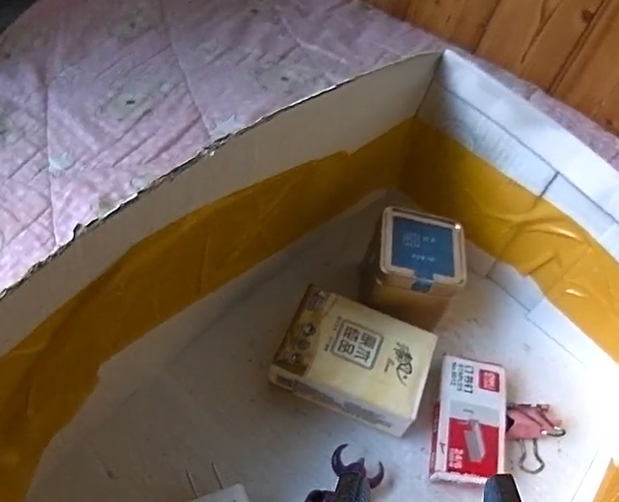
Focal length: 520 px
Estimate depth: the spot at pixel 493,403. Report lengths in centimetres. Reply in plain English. About 25.3 cm.
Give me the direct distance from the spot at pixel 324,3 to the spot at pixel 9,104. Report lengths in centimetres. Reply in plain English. Roughly 33.0 cm.
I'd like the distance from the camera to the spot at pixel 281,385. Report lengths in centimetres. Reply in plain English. Approximately 25.4 cm.
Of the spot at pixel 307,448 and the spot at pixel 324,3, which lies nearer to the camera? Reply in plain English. Looks like the spot at pixel 307,448.
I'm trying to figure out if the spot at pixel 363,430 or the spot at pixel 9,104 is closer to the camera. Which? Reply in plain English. The spot at pixel 363,430 is closest.
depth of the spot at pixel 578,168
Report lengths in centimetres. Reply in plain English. Roughly 23.9 cm.
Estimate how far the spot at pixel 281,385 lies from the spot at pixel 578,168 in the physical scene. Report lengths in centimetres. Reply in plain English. Approximately 18.7 cm.
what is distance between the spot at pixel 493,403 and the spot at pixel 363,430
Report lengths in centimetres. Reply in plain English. ~7.1 cm
